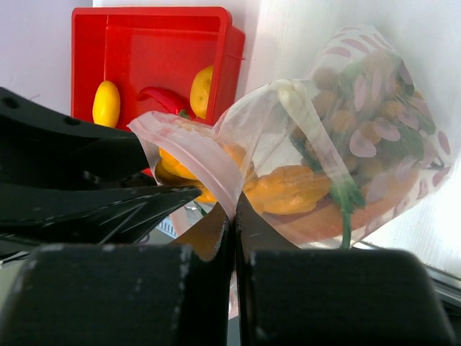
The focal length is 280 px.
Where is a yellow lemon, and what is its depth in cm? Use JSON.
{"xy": [106, 103], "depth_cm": 59.0}
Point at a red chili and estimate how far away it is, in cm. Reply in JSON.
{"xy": [162, 97], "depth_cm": 52.8}
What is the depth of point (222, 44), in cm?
38.6
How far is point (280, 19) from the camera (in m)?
0.441
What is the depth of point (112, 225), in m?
0.173
